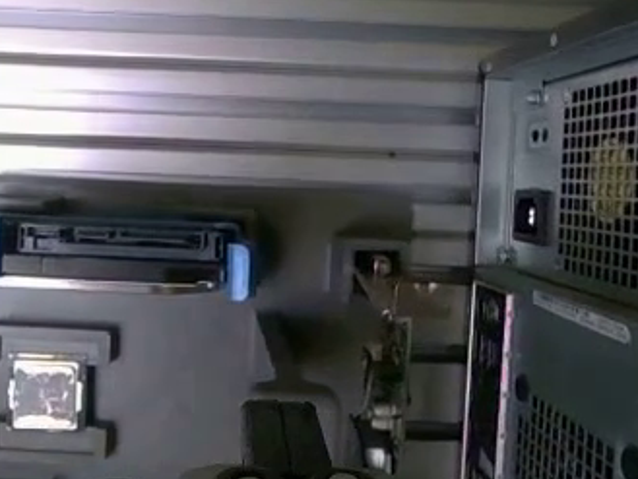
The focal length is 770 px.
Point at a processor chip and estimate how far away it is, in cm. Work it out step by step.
Location: (43, 388)
Endpoints: (8, 392), (82, 392)
Apparent span = 82 - 8 = 74 px
Real span ~ 3.5 cm
Distance = focal length * real span / apparent span = 770 * 3.5 / 74 = 36.4 cm
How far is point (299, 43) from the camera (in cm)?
37.8
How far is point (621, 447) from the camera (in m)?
0.234
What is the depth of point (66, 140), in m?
0.378
